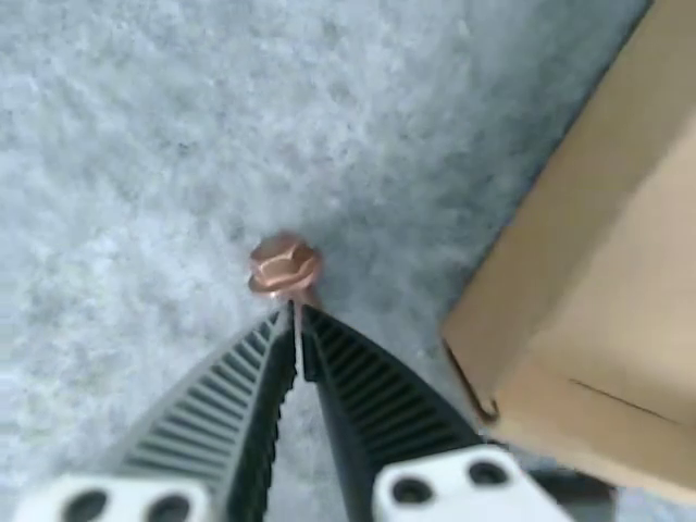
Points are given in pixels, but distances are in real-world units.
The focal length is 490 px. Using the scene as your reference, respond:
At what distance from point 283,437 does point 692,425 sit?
0.147m

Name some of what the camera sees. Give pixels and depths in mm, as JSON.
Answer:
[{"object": "bolt", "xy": [284, 266], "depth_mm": 130}]

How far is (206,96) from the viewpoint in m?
0.127

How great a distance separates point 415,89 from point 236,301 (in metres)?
0.079

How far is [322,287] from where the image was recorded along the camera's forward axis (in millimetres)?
147

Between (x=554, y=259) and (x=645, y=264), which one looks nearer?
(x=554, y=259)

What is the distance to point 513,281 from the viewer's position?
12.7 centimetres

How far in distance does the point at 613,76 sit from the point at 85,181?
140 millimetres

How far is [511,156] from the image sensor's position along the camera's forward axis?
13.8 cm

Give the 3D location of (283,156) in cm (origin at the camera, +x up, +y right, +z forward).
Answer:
(3.0, -1.8, 13.4)

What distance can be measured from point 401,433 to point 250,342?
0.041 metres

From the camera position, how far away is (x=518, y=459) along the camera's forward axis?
17.7 cm

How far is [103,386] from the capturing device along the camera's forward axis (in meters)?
0.152

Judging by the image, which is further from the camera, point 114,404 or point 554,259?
point 114,404

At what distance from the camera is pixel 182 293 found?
144 mm

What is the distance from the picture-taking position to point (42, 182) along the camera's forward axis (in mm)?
131

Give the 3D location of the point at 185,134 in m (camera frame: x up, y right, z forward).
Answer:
(0.034, -0.043, 0.130)
